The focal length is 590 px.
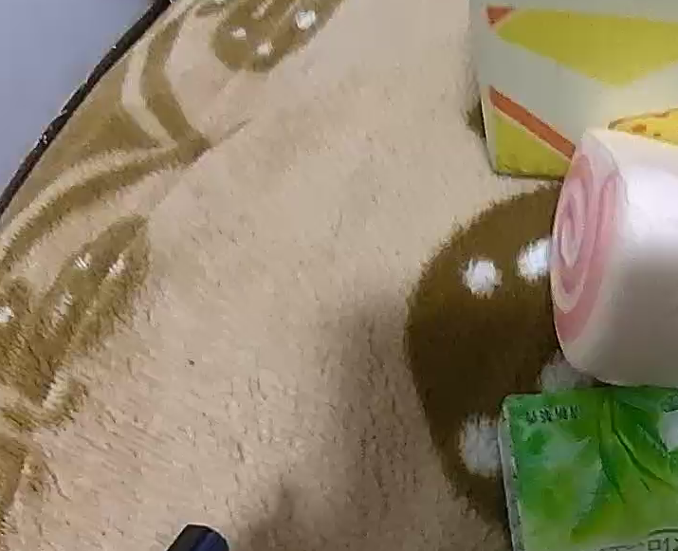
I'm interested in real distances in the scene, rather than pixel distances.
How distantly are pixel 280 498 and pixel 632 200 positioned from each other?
12.3 cm

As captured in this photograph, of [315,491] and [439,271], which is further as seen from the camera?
[439,271]

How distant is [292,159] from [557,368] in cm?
12.4

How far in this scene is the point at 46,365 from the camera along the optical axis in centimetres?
23.2

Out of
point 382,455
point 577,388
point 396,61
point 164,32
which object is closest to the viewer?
point 577,388

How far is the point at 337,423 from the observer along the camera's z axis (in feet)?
0.55

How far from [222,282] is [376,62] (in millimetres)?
112

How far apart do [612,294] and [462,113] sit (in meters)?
0.13

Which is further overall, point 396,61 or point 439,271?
point 396,61

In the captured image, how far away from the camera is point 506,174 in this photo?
7.36 inches

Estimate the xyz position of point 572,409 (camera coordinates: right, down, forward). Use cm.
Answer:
(5.3, 3.0, 12.4)

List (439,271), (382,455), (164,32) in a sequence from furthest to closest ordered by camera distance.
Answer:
(164,32), (439,271), (382,455)

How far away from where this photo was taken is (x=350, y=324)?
179 mm

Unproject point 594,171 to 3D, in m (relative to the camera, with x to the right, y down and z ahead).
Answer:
(0.055, -0.024, 0.120)

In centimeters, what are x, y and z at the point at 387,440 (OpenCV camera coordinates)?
(1.3, 4.6, 15.9)

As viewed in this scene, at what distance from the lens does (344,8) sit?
0.901 ft

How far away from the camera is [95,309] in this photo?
21.8 cm

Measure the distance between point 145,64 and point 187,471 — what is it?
0.825ft

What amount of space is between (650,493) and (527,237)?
0.09m

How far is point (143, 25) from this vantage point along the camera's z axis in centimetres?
112.3

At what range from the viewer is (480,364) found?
161 millimetres

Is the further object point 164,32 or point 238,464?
point 164,32

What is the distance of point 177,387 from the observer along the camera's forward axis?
0.19 m
